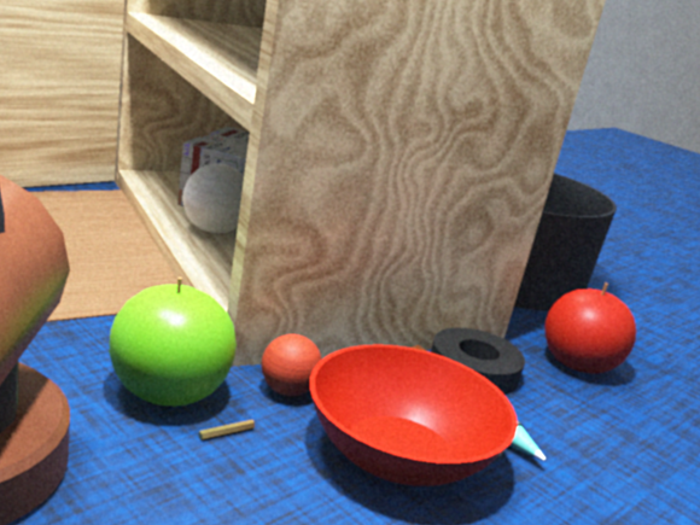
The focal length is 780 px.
Is it pixel (x=34, y=263) or the ball at (x=290, y=365) that's closer to the camera? Answer: Of the ball at (x=290, y=365) and pixel (x=34, y=263), the one nearer the lens is pixel (x=34, y=263).
Now find how far the ball at (x=290, y=365) is from pixel (x=252, y=30). (Unit: metres) Roughly is fine. Answer: distance from pixel (x=252, y=30) to the ball at (x=290, y=365) is roughly 0.44 metres
If I'm looking through this camera, how far away is the bowl at (x=410, y=413)? (Unit: metres) Roughly is fine. Answer: In this image, the depth of the bowl at (x=410, y=413) is roughly 0.52 metres.
what depth is pixel (x=94, y=106) at
(Unit: metres) Roughly is fine. Answer: The depth of pixel (x=94, y=106) is 0.81 metres.
Measure how far the bowl at (x=410, y=413) and pixel (x=193, y=403) are from each other. (Unit: metres) Roughly is fine. Answer: The Euclidean distance from the bowl at (x=410, y=413) to pixel (x=193, y=403) measures 0.14 metres.
Is it pixel (x=111, y=414) or pixel (x=252, y=30) that's closer to the camera? Answer: Between pixel (x=111, y=414) and pixel (x=252, y=30), the one that comes first in depth is pixel (x=111, y=414).
